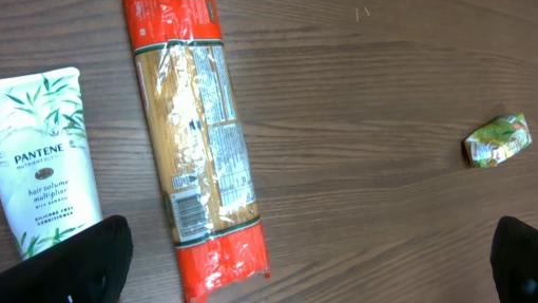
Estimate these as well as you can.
Q1. In a depth visualization where nearer surfaces are drawn brighter, which would appear darker, the green tea packet seen at (498,140) or the tube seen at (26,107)?
A1. The green tea packet

Q2. Which appears later when sweeping across the photo from right to left, the green tea packet seen at (498,140) or the tube?
A2. The tube

Q3. If the tube were slid straight toward the green tea packet seen at (498,140), would it move left or right across the image?
A3. Right

Q4. In a camera frame with z pointing forward, is the z-offset from the green tea packet seen at (498,140) to the tube negative or positive?
A4. Negative

